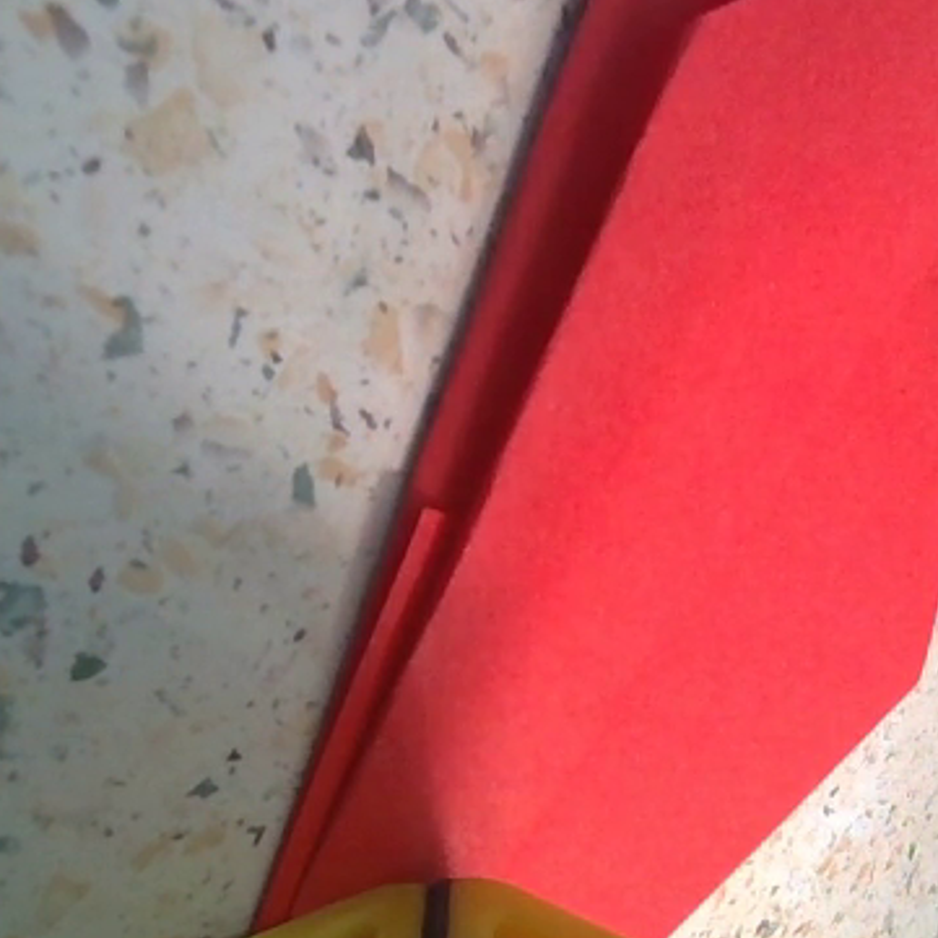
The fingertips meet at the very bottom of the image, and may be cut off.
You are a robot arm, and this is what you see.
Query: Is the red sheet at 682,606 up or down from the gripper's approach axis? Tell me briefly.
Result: You'd move up.
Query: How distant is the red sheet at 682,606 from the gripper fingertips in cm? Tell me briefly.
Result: 4.1 cm away.
